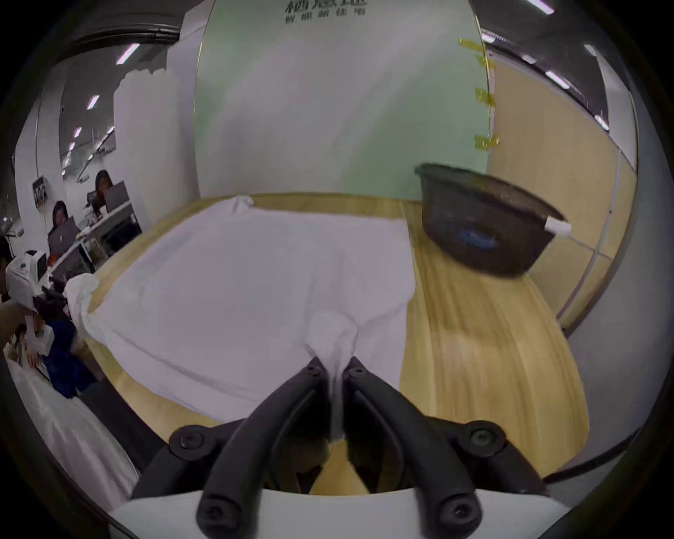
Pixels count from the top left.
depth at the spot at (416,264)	33 cm.
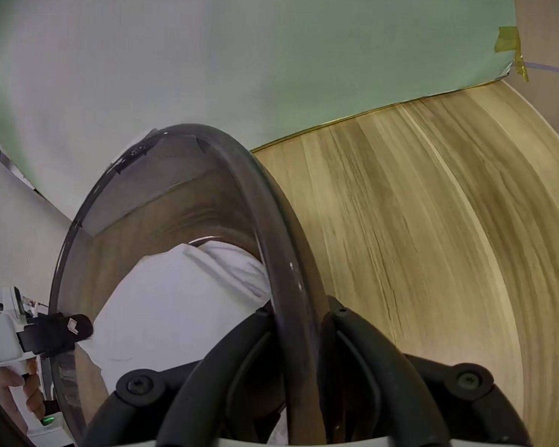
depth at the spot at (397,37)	17 cm.
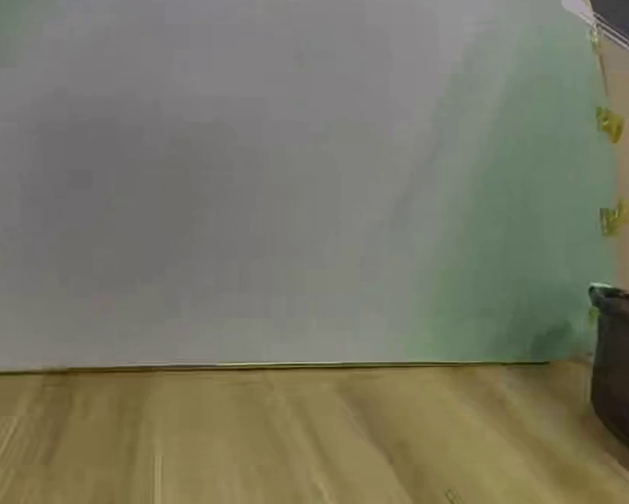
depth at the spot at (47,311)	41 cm.
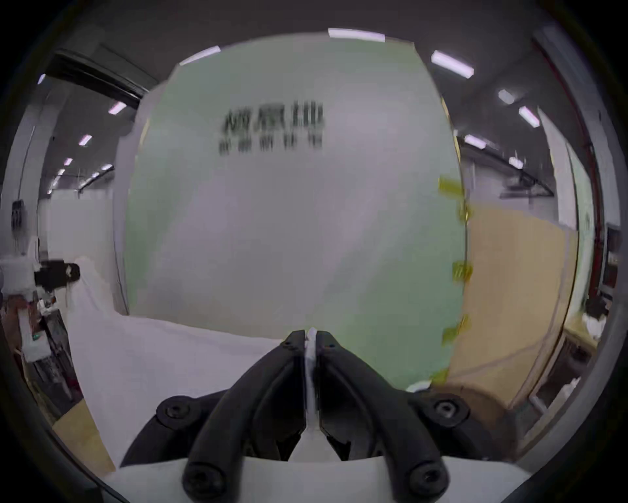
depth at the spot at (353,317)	43 cm.
